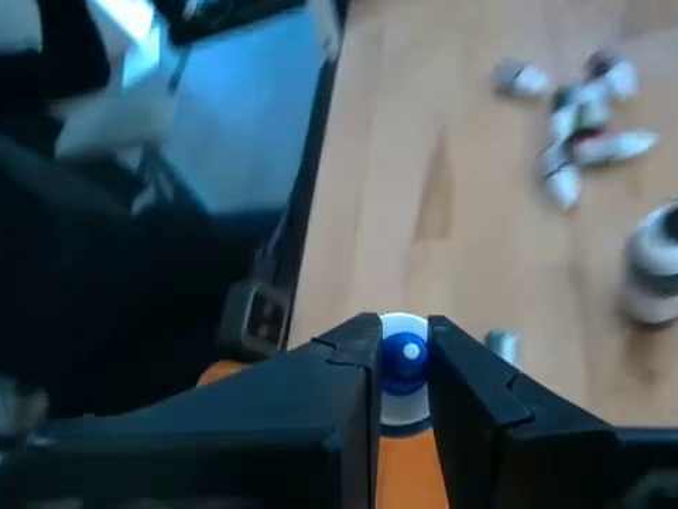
Please report the distance between the lens and point (464, 106). Give it in centimetres. Digits only. 40.0
Please report the distance between the lens and point (184, 38). Give it in centimetres. Digits only. 64.2
Please report the distance between the lens and point (260, 204). Give it in centimetres. Digits only. 45.2
Please report the distance between the lens and point (391, 332). Give it in centimetres. Digits only. 9.6
Please report the distance between the lens and point (458, 399). Give it in centimetres. Digits only. 7.3
Please report the distance between the lens and point (602, 159). Give it in centimetres. Digits only. 31.1
Give an estimate of the distance between point (458, 399) and point (260, 204). Give it in centimetres. Digits only. 39.7
